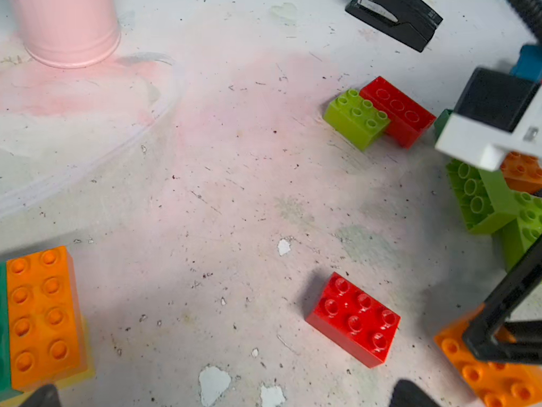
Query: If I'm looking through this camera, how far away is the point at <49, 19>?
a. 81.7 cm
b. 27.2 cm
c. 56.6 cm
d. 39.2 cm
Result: b
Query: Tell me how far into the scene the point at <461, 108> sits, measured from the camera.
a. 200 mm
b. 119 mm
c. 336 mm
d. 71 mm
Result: a
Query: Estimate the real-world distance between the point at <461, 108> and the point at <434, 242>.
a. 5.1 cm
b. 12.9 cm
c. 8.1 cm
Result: b
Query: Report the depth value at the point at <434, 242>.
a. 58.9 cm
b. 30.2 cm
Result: b
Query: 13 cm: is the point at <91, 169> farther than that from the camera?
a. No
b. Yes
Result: b
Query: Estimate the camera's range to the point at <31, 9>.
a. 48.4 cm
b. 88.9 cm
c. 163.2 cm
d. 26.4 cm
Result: d
